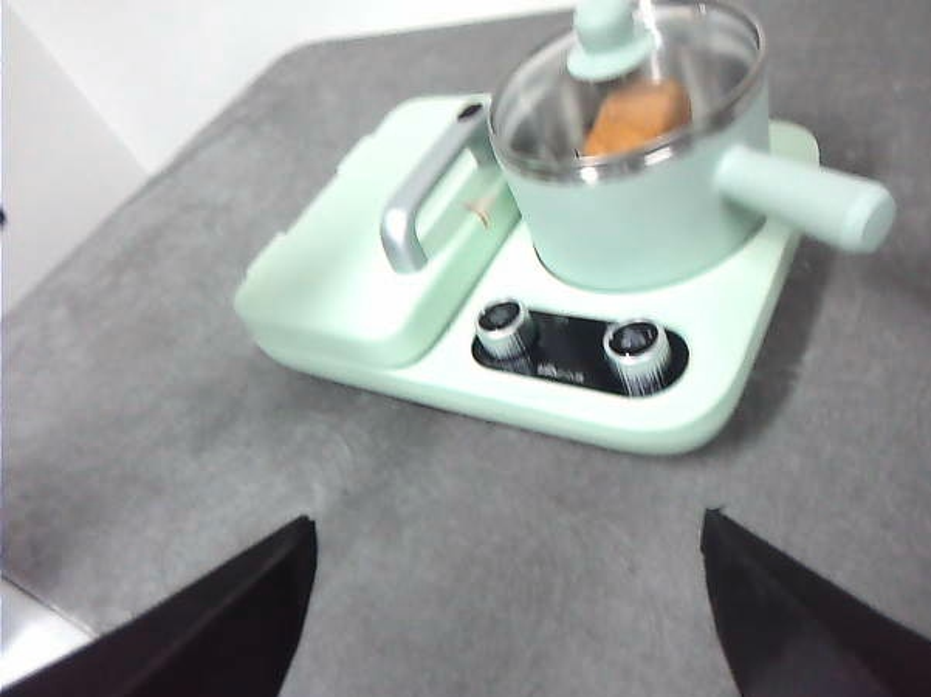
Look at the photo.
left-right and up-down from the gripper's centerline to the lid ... 75 mm to the right, then 82 mm up
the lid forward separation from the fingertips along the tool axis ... 317 mm
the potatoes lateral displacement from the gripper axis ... 71 mm to the right
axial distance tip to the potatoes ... 295 mm
